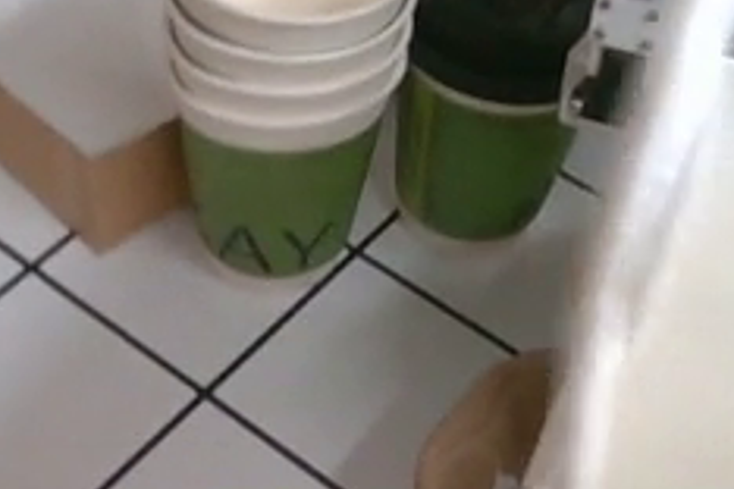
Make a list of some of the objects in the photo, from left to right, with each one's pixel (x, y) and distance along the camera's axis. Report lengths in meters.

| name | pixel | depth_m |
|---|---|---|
| green paper cup | [261, 214] | 0.480 |
| green paper cup | [465, 167] | 0.492 |

